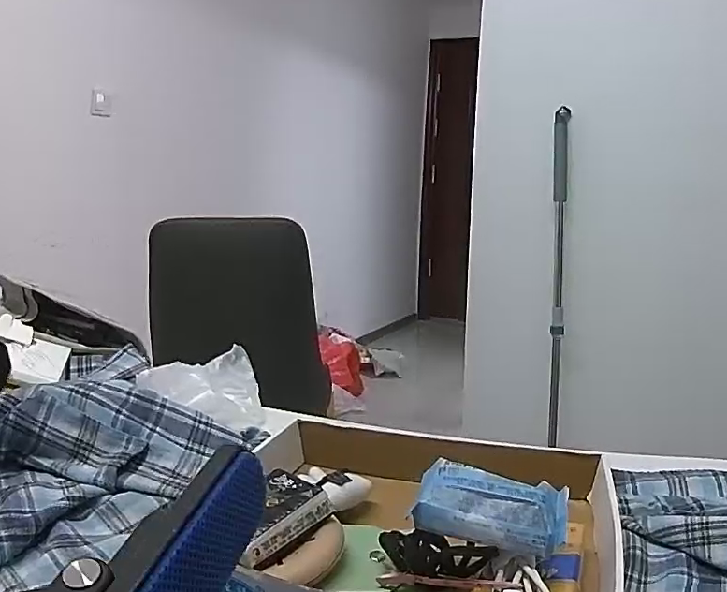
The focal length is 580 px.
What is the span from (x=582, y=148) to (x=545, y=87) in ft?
0.610

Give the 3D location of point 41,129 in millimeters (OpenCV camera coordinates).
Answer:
(-1070, -506, 1595)

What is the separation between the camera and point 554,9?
1.295 m

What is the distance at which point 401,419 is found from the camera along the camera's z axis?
2.571 meters

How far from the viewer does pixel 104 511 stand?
36.5cm

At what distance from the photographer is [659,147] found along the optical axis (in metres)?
1.222

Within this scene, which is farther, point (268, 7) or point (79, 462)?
point (268, 7)

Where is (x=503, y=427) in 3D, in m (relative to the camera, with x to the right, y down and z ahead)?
(0.372, 0.359, 1.501)

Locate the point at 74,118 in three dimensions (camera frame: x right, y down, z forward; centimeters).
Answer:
(-100.5, -56.7, 170.1)

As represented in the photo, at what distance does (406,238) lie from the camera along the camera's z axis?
13.811 ft

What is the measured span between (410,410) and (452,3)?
10.241 feet

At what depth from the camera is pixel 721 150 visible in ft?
3.762

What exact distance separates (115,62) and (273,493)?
6.396 ft

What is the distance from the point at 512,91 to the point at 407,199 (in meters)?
2.780

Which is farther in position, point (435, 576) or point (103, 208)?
point (103, 208)

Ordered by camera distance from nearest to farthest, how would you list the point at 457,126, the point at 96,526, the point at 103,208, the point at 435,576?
the point at 435,576, the point at 96,526, the point at 103,208, the point at 457,126

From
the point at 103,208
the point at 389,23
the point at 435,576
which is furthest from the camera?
the point at 389,23

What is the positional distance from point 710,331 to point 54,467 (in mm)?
1362

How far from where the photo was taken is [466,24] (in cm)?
398.7

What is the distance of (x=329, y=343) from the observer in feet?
8.952

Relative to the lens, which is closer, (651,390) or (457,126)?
(651,390)

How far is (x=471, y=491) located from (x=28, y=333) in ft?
1.731

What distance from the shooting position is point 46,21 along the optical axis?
4.918 ft
